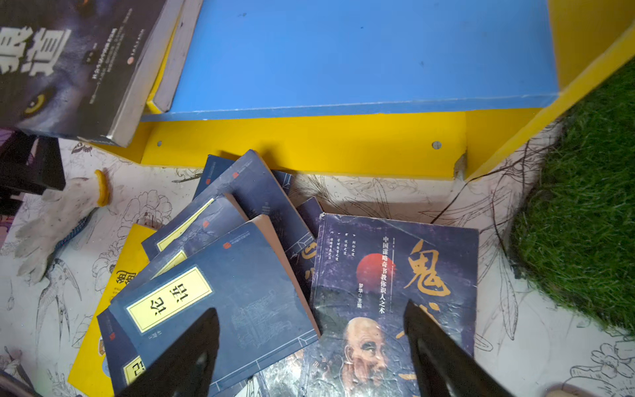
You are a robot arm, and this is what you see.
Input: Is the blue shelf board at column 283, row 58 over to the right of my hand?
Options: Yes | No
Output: No
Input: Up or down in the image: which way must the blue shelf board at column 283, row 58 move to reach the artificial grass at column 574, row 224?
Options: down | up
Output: down
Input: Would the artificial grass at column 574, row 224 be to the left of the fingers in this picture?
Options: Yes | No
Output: No
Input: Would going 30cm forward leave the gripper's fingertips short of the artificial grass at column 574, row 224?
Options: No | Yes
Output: No
